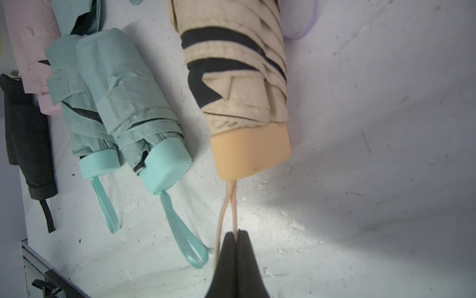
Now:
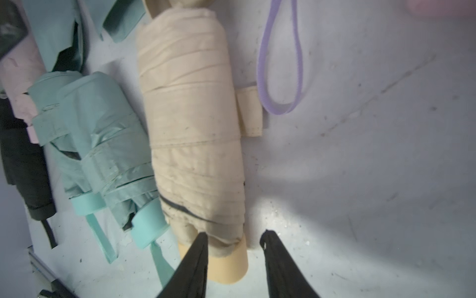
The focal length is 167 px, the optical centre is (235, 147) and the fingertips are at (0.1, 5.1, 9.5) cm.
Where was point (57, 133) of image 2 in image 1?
[71, 91]
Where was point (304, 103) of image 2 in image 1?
[317, 26]
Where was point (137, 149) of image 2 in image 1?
[151, 93]
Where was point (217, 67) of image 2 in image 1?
out of view
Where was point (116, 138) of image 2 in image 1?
[132, 82]
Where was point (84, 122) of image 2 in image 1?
[102, 67]
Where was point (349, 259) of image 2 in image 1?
[363, 173]
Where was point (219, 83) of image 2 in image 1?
out of view
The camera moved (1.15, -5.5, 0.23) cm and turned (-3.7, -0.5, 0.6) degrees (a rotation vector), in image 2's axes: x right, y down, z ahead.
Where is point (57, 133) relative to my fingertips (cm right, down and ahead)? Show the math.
Match in image 1: (71, 91)
Lens distortion: small
Without the rotation = (71, 91) rotated by (3.7, 0.5, -0.6) degrees = (69, 81)
Parallax in y = 81 - 133 = -52 px
Pixels from centre = 81 - 147 = -66 px
Depth = (focal length * move down - pixels from centre * move ahead) / parallax = (167 * (-5.5) - (-66) * 0.23) / (-52) = (-918.5 - (-15.18)) / (-52) = -903.32 / (-52) = 17.4 cm
Right of the camera ~ -18.5 cm
Down from the camera ~ -1.3 cm
From the fingertips = (right, down, depth) - fingertips = (-18.5, -1.3, 17.4) - (0.1, 5.1, 9.5) = (-18.6, -6.4, 7.9) cm
If I closed now, would that point be between the fingertips? no
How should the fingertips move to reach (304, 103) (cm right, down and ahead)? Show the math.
Match in image 1: (317, 26)
Lens distortion: small
Without the rotation = (317, 26) rotated by (3.7, 0.5, -0.6) degrees = (322, 7)
Parallax in y = 7 - 103 = -96 px
Pixels from centre = 7 - 147 = -140 px
Depth = (focal length * move down - pixels from centre * move ahead) / parallax = (167 * (-5.5) - (-140) * 0.23) / (-96) = (-918.5 - (-32.2)) / (-96) = -886.3 / (-96) = 9.2 cm
Right of the camera ~ 3.8 cm
Down from the camera ~ -2.2 cm
From the fingertips = (right, down, depth) - fingertips = (3.8, -2.2, 9.2) - (0.1, 5.1, 9.5) = (3.7, -7.3, -0.3) cm
If I closed now, would that point be between the fingertips? no
